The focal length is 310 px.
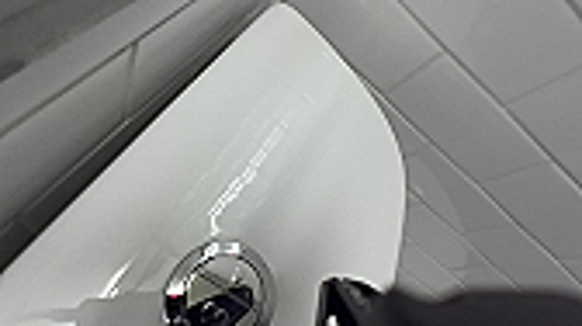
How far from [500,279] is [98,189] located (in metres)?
0.533

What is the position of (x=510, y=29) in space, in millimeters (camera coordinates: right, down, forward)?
(188, -119, 257)

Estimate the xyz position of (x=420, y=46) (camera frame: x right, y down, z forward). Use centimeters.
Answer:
(13.1, -12.2, 30.1)

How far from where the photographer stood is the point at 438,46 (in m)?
0.294

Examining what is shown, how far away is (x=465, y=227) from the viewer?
423mm

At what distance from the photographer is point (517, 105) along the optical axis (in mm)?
292

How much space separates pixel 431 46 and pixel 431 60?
0.045 ft

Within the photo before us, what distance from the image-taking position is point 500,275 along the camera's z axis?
0.454 metres

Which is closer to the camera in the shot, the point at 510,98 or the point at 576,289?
the point at 510,98

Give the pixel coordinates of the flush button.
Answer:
(219,282)

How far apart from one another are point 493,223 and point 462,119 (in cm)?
16.0

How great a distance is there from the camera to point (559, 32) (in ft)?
0.799

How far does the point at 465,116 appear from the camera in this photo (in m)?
0.323

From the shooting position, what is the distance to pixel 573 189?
316 millimetres

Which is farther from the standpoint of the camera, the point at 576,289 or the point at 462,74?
the point at 576,289

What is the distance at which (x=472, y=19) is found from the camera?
0.873 ft

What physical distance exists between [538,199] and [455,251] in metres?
0.156

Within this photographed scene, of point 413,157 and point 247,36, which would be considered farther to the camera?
point 413,157
